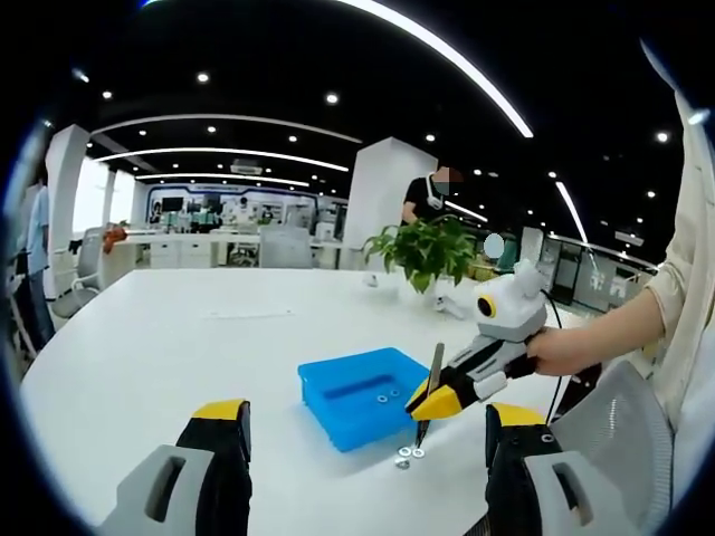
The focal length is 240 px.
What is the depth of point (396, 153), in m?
2.939
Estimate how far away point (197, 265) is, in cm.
197.1
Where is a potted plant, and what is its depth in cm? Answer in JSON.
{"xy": [432, 250], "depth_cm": 71.6}
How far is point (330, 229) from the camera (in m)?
3.464
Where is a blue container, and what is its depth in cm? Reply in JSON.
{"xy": [359, 393], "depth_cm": 32.3}
